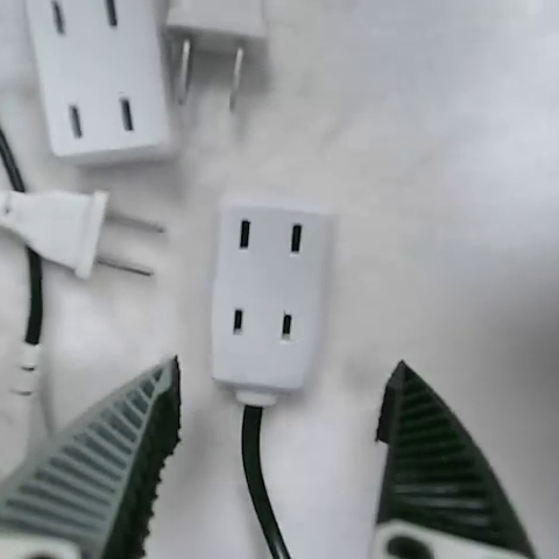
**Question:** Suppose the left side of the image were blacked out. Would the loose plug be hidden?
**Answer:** yes

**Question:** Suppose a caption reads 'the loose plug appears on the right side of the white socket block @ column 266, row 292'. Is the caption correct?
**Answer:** no

